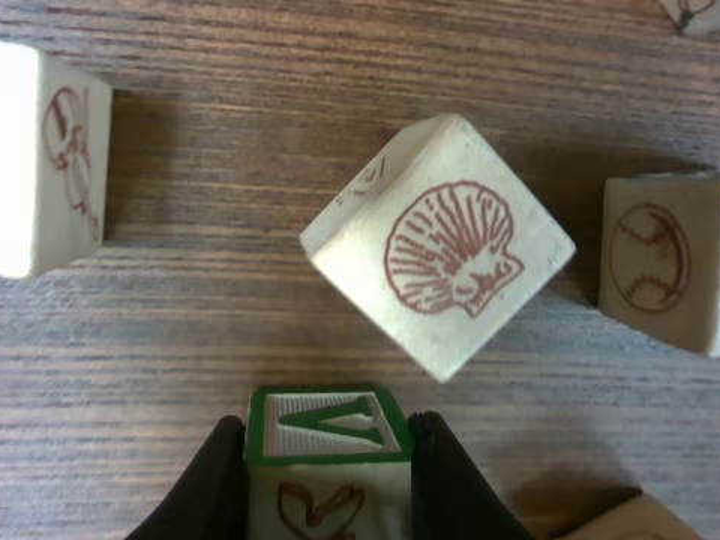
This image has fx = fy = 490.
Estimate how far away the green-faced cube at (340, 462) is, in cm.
7.9
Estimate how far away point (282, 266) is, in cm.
10.2
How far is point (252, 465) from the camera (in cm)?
7.6
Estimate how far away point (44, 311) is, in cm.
9.8
